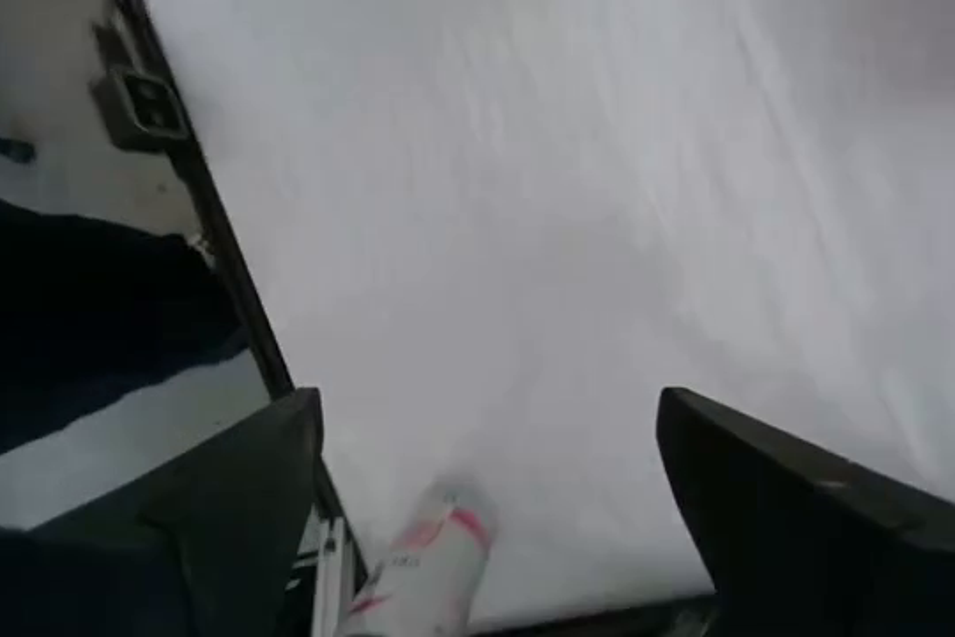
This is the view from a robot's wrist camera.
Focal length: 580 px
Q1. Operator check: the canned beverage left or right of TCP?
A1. The answer is left.

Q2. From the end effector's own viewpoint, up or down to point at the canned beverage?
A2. Move down in the image.

